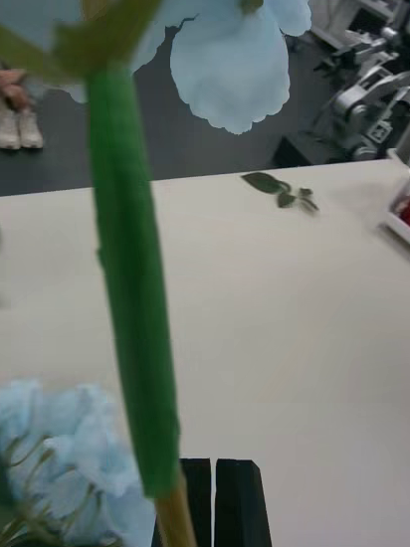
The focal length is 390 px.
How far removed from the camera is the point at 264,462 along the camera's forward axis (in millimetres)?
370

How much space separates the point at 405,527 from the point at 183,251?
39.9 centimetres

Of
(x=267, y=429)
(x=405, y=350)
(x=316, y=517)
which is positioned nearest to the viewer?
(x=316, y=517)

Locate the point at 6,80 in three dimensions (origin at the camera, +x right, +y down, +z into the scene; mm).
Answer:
(-814, -796, 1613)

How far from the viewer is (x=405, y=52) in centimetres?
213.3

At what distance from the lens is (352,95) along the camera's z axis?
2181 millimetres

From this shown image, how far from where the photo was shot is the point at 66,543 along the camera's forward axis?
21.6 centimetres

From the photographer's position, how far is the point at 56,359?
37.3cm

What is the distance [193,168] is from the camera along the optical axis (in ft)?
7.393

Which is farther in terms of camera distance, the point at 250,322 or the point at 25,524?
the point at 250,322

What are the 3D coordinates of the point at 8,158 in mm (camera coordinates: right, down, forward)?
(-839, -492, 1681)

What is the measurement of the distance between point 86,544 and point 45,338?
0.686ft

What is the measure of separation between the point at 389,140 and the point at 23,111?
191.0 cm

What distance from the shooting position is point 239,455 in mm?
367

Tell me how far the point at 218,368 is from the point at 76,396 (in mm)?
189

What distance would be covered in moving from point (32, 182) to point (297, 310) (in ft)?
4.756

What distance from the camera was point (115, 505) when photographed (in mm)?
215

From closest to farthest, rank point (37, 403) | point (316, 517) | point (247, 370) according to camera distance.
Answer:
point (37, 403) < point (316, 517) < point (247, 370)

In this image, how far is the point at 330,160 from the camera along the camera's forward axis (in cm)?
253.8

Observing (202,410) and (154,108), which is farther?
(154,108)

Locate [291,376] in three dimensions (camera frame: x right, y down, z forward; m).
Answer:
(0.101, 0.121, 0.453)

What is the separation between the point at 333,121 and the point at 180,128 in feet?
3.175
